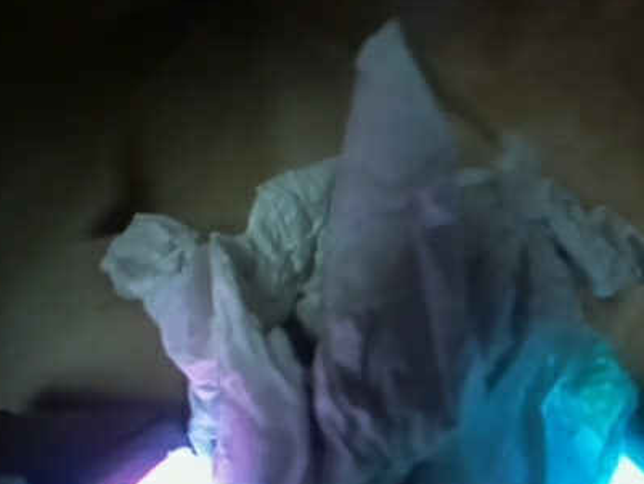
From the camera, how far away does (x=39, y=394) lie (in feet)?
0.255

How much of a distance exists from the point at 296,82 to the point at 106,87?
26 millimetres

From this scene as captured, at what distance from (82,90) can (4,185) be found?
0.018 metres

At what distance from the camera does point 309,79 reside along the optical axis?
0.076 m

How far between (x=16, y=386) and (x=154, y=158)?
0.039m

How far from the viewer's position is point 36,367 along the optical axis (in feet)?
0.256

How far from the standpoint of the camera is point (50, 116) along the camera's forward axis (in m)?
0.075

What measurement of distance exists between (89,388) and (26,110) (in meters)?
0.041

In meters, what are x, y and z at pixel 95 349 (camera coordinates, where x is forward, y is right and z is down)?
(0.080, -0.034, 0.016)

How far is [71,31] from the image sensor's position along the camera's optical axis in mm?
73

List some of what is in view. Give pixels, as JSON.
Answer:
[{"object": "white paper", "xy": [387, 396]}]

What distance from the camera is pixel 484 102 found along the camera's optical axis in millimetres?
74

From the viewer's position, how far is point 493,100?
7.4 centimetres

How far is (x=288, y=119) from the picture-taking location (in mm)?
77

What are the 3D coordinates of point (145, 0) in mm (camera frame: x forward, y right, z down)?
(72, -24, -32)
